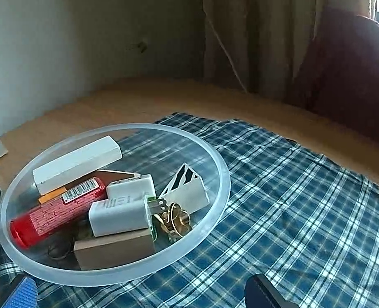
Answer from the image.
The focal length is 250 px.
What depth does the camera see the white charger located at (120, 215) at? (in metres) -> ~0.172 metres
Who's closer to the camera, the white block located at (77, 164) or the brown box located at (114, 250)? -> The brown box
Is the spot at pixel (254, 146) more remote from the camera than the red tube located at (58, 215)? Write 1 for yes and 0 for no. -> 1
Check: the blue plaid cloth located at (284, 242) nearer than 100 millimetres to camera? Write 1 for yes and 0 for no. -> 0
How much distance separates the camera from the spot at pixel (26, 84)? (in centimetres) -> ~47.2 centimetres
